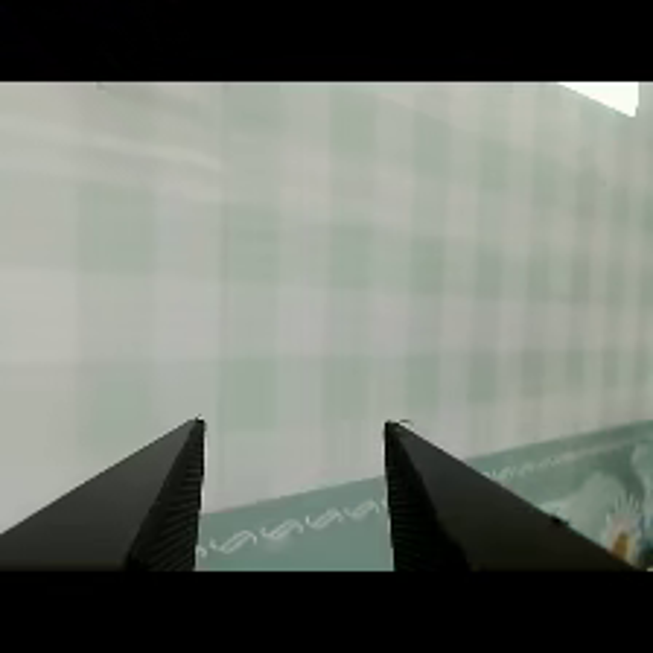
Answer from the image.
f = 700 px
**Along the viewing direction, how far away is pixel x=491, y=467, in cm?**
About 55.5 cm.

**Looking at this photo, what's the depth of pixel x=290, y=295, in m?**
Roughly 0.394 m from the viewpoint.

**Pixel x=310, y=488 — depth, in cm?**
It's 41.4 cm away.

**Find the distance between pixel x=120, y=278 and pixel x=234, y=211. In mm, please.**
Looks like 75 mm.

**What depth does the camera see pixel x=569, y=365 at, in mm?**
That's 641 mm.

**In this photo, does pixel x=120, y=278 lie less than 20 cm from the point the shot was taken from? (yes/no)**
No

